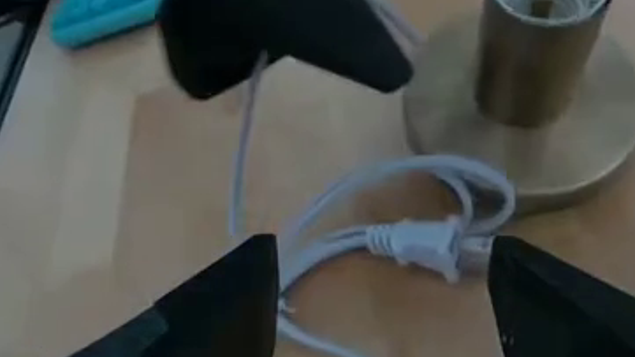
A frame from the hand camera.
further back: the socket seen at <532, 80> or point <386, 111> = point <386, 111>
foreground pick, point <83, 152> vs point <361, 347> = point <361, 347>
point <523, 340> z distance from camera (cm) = 9
